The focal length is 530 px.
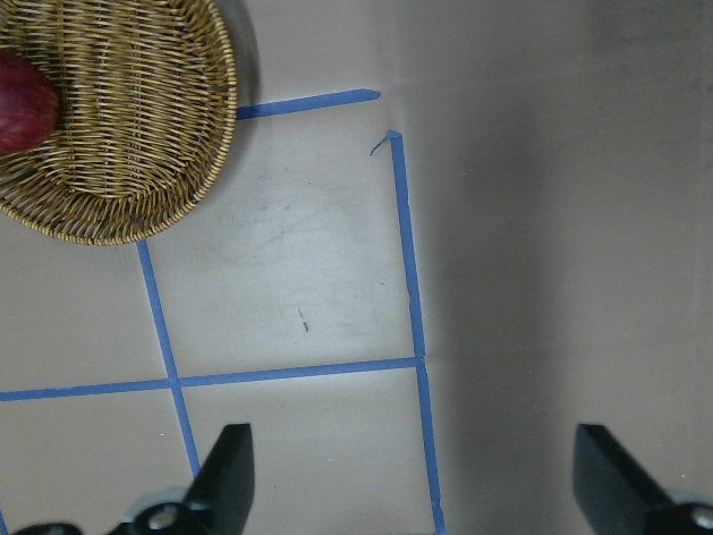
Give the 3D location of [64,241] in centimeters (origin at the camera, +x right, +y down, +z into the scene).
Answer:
(-26.3, -2.3, 47.4)

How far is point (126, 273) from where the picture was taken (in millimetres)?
477

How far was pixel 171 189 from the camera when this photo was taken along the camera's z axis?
1.443 feet

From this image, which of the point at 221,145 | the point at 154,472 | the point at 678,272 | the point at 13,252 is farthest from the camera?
the point at 154,472

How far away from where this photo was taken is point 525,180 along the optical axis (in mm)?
429

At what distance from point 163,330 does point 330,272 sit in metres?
0.17

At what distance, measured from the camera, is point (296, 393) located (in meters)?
0.49

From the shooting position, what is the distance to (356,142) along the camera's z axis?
1.417ft

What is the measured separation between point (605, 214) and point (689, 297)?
0.10 meters

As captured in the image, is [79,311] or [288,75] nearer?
[288,75]

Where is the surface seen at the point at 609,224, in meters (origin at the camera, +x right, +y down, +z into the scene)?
(0.208, -0.035, 0.432)

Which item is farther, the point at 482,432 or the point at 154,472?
the point at 154,472

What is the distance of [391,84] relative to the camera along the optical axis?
0.42 metres

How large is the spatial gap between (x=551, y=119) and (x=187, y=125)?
29.3 centimetres

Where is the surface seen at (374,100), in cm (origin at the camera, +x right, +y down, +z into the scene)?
(1.5, -13.4, 42.3)

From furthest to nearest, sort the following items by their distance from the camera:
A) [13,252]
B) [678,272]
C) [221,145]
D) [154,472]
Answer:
[154,472] > [13,252] > [678,272] > [221,145]

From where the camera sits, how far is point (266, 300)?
47.3 cm

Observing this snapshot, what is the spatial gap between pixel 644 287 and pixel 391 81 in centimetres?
27.3

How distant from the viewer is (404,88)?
41.9 centimetres

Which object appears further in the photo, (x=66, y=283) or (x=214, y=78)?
(x=66, y=283)

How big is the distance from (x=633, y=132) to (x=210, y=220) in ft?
1.16

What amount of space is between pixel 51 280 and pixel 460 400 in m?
0.39

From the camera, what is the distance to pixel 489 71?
41.0 centimetres
